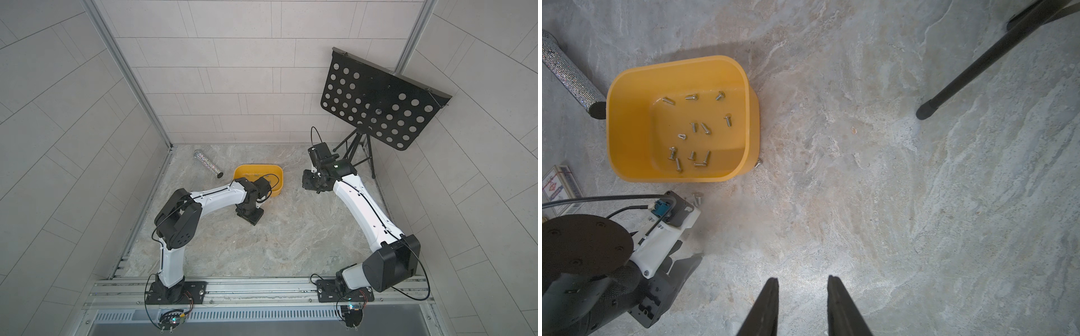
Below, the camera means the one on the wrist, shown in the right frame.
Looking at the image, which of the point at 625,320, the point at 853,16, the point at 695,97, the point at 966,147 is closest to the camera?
the point at 966,147

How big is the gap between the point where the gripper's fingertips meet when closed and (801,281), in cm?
24.3

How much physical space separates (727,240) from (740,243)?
0.085 feet

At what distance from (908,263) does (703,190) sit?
0.361m

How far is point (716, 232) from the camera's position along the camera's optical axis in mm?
343

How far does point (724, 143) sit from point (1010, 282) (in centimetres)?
46.9

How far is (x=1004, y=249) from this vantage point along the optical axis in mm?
258

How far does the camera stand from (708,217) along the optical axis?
34.6cm

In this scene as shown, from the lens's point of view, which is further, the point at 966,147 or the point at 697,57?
the point at 697,57

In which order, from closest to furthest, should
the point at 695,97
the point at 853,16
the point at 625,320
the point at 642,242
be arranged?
1. the point at 642,242
2. the point at 853,16
3. the point at 695,97
4. the point at 625,320

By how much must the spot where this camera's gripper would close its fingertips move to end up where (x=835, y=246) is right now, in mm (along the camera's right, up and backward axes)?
(51, -52, -206)

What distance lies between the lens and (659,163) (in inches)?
14.25

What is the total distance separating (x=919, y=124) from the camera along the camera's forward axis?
0.275m

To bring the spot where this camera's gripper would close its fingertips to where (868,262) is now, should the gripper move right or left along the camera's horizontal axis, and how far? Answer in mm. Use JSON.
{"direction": "right", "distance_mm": 101}

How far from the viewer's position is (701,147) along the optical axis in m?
0.344

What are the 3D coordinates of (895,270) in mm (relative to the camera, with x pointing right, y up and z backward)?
(140, -130, -284)

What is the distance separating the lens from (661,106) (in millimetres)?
358

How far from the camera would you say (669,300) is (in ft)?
0.823

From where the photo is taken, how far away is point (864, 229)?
0.960 ft

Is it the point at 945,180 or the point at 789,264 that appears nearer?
the point at 945,180

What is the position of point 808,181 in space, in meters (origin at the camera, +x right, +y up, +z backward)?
(0.009, -0.006, -0.309)

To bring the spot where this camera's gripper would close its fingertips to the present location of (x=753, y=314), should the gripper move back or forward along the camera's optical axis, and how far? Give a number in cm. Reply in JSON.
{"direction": "back", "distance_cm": 2.7}

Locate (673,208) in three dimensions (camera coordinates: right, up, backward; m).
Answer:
(-0.171, -0.037, -0.249)

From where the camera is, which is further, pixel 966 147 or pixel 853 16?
pixel 853 16

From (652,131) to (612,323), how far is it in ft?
1.249

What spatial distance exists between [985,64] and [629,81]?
0.473 metres
